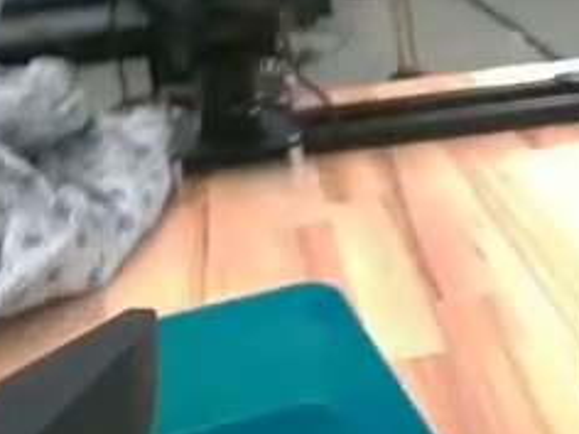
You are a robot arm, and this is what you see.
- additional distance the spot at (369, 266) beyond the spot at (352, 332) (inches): 6
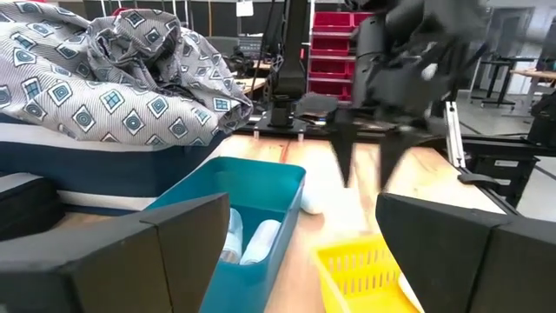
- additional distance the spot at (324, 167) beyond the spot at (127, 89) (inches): 10
